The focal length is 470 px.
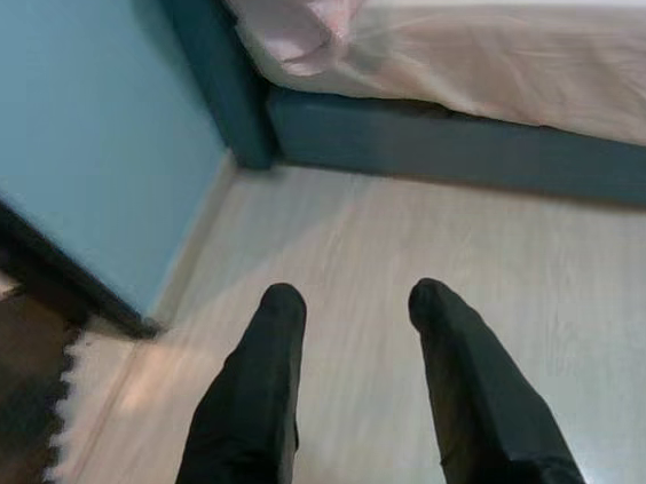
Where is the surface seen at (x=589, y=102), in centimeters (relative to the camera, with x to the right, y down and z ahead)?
(40.8, -21.5, 70.3)

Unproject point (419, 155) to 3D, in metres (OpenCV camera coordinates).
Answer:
(0.190, -0.172, 0.910)

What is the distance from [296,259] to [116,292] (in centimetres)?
33.7

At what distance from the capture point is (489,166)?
89.7 cm

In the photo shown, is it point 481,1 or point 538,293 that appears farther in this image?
point 538,293

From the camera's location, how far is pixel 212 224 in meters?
0.992

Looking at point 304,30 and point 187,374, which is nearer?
point 304,30

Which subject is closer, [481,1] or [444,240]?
[481,1]

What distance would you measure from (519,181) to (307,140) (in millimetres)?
431

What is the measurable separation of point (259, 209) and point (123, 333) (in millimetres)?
363

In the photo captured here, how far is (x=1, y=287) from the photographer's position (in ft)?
3.182

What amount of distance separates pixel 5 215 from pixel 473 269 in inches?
29.41

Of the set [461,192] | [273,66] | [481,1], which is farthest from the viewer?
[461,192]

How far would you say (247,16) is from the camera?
67.5 cm

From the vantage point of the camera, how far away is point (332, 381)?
0.802 m

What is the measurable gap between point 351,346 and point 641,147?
0.594 metres

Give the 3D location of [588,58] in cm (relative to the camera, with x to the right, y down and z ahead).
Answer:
(37.9, -26.2, 65.4)

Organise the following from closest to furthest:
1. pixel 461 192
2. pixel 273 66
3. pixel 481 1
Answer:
pixel 481 1
pixel 273 66
pixel 461 192

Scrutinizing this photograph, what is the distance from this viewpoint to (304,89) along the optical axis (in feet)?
2.756

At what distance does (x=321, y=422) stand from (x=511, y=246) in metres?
0.484

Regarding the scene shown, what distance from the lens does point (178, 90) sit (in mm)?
820

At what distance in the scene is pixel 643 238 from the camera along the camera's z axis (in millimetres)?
879

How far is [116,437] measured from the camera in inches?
31.43
